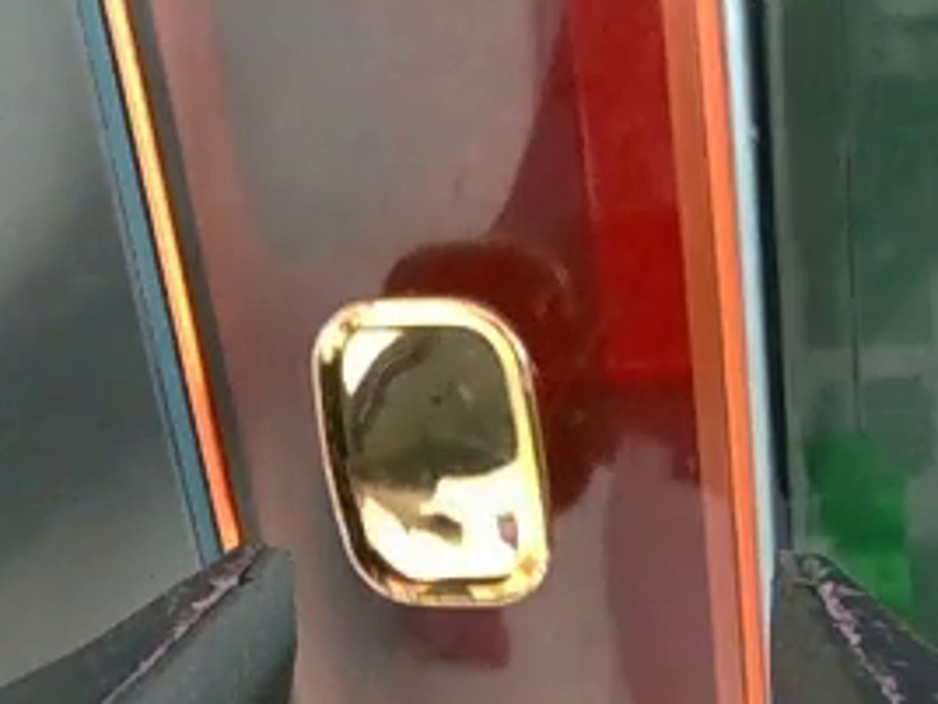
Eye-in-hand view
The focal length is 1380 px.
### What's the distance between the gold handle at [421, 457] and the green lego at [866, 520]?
5.5 cm

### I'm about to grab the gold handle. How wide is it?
2.7 cm

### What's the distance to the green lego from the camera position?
16.8 cm

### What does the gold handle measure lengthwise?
3.8 cm

